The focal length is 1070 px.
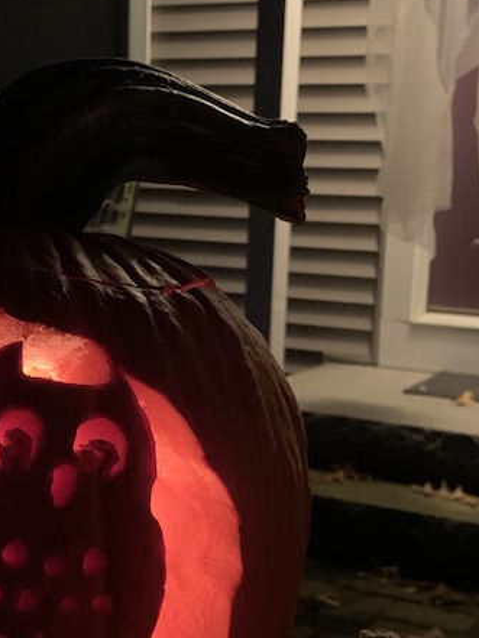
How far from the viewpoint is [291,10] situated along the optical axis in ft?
11.5

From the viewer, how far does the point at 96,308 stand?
3.19ft

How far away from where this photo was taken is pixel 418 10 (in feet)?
11.8

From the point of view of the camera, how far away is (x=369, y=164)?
4.61m

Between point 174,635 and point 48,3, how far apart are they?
487cm

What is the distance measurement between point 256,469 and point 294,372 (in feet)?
11.7

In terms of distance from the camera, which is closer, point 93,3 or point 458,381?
point 458,381

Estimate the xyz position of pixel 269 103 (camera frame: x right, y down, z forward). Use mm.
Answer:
(93, -678, 3468)

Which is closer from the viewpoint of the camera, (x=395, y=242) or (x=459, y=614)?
(x=459, y=614)

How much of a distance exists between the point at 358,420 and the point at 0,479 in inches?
105

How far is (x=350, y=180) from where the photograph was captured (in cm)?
466

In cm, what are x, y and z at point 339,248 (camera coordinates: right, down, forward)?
(43, -30, 468)

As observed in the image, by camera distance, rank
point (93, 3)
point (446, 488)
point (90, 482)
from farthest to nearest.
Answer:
1. point (93, 3)
2. point (446, 488)
3. point (90, 482)

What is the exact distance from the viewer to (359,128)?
4625 mm

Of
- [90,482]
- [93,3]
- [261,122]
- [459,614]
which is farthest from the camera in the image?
[93,3]

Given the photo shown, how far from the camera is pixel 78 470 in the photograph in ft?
2.93

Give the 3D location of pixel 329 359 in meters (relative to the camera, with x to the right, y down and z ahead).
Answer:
(0.39, 0.18, 4.69)

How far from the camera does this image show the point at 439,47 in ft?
11.6

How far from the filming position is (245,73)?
4.86 metres

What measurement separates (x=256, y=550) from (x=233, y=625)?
74mm

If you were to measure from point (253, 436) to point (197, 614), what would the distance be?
18 centimetres

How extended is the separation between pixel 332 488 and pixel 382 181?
1105 mm

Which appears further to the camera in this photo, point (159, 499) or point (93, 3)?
point (93, 3)
